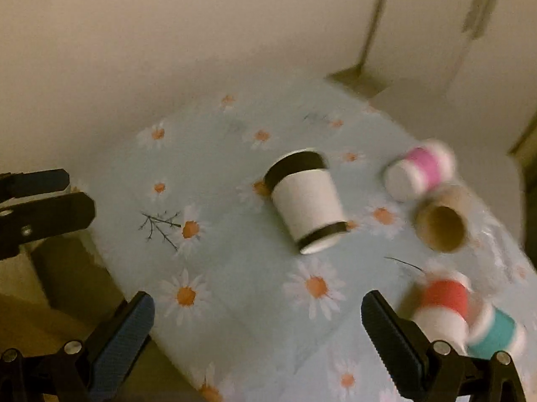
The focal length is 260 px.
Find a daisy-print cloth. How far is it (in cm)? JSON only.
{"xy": [260, 322], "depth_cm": 21.9}
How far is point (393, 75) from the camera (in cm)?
117.1
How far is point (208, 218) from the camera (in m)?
0.27
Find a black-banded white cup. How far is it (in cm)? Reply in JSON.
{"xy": [300, 182], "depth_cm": 23.2}
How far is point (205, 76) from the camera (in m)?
0.68
